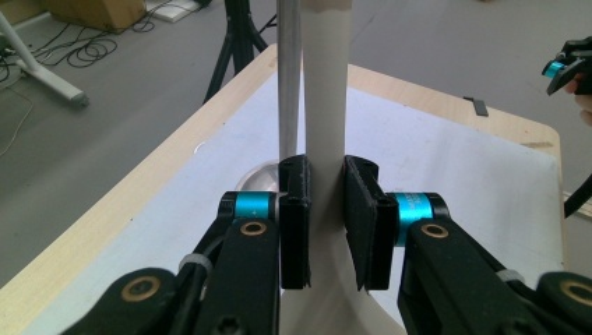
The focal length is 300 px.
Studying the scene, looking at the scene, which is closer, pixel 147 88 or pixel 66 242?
pixel 66 242

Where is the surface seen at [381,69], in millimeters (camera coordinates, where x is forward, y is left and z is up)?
(1700, -492, 549)

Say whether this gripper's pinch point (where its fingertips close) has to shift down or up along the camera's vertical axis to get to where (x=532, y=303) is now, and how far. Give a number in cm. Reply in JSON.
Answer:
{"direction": "down", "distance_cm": 1.9}

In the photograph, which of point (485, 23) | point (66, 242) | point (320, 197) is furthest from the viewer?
point (485, 23)

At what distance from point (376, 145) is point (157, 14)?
6.745 ft

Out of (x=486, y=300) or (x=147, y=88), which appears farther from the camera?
(x=147, y=88)

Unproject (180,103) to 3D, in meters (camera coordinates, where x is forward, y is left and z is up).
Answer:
(1.480, 0.559, 0.307)

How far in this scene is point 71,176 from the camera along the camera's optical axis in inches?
46.89

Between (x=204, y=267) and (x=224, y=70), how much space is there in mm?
1443

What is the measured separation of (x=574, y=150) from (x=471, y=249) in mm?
1787

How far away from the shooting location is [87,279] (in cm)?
33.6

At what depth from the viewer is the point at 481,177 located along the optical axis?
44.9 centimetres

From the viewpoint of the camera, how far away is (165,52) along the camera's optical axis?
1.760m

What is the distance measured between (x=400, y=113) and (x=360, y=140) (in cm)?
10.3

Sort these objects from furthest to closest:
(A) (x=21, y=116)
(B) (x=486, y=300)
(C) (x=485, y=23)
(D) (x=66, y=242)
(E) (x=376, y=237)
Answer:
(C) (x=485, y=23)
(A) (x=21, y=116)
(D) (x=66, y=242)
(E) (x=376, y=237)
(B) (x=486, y=300)

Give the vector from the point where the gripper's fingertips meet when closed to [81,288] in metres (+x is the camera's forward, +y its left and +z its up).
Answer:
(0.217, 0.245, -0.128)

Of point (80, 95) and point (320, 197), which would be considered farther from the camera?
point (80, 95)

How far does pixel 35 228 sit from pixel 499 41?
8.628 feet

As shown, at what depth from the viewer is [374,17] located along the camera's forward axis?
6.899ft

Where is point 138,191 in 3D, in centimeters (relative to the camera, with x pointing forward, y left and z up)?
(41.9, 21.7, -3.5)

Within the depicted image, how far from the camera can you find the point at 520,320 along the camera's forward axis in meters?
0.046

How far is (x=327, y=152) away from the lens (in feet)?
0.310

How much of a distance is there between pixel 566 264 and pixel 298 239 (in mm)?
454

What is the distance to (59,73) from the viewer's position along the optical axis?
160.2 centimetres

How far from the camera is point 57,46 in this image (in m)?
1.758

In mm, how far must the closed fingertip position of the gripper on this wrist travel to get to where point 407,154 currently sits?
398

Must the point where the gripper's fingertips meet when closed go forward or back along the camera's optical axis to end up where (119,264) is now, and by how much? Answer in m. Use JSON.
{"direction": "forward", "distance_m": 0.236}
